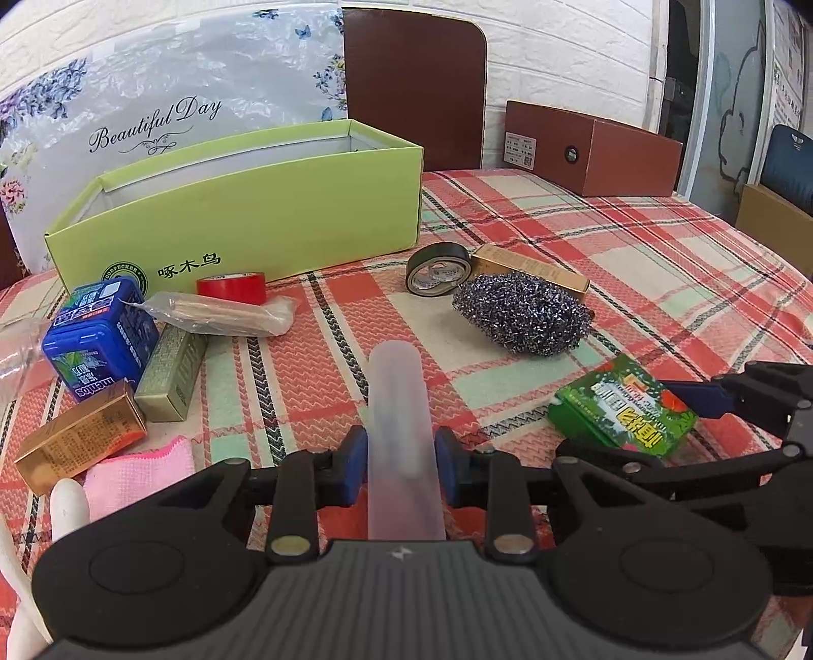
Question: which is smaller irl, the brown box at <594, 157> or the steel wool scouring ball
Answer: The steel wool scouring ball

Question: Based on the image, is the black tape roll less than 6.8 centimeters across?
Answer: Yes

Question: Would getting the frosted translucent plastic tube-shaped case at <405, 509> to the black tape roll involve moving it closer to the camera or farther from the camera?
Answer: Farther

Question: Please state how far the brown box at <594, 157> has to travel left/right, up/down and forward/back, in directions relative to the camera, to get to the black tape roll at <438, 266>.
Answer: Left by 22.2 centimeters, down by 18.9 centimeters and back by 15.4 centimeters

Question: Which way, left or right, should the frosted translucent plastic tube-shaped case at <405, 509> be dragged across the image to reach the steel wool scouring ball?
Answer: Right

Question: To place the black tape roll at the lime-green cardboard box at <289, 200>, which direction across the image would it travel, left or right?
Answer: Left

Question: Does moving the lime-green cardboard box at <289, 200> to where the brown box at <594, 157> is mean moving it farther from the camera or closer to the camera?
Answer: Farther

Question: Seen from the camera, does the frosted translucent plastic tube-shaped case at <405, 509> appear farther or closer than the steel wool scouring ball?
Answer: Closer

